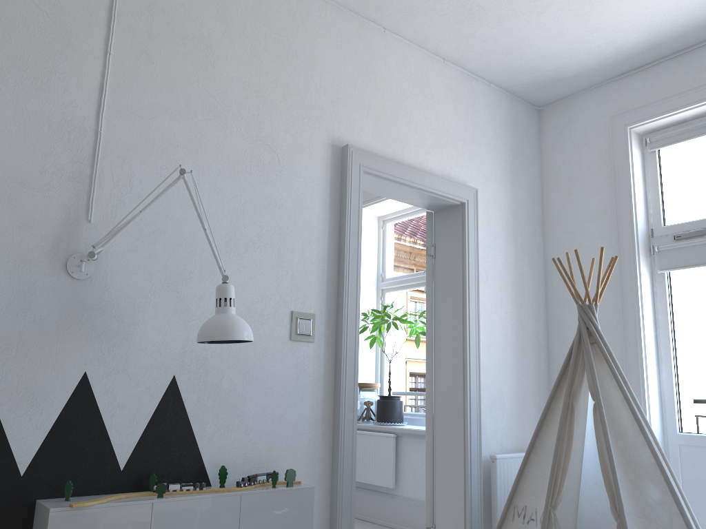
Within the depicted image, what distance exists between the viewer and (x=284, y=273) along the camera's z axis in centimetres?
268

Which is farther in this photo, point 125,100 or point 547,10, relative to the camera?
point 547,10

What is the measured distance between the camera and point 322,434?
2.68m

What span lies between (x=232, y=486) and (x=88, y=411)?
0.62m

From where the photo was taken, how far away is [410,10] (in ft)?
10.3

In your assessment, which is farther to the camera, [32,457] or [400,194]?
[400,194]

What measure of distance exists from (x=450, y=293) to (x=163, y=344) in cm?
170

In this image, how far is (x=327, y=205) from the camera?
2880 millimetres

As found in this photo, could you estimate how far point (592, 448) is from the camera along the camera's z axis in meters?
3.02

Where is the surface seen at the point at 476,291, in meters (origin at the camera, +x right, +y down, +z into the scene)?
(0.68, 0.12, 3.39)

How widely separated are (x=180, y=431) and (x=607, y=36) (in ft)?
9.66

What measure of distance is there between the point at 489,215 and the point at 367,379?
233cm

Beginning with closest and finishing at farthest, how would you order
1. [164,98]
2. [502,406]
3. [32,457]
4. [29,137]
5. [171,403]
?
[32,457]
[29,137]
[171,403]
[164,98]
[502,406]

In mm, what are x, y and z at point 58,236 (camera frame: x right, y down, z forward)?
(-1017, -114, 2115)

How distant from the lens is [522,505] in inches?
110

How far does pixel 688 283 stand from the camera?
3355 mm

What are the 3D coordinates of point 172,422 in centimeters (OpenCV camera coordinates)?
(-67, 57, 227)

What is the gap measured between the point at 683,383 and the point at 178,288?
268 cm

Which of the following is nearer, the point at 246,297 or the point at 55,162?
the point at 55,162

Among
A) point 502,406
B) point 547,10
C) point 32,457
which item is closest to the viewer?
point 32,457

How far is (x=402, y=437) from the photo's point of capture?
4706mm

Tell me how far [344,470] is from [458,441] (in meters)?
0.82

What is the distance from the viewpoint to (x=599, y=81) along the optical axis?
3.79 m
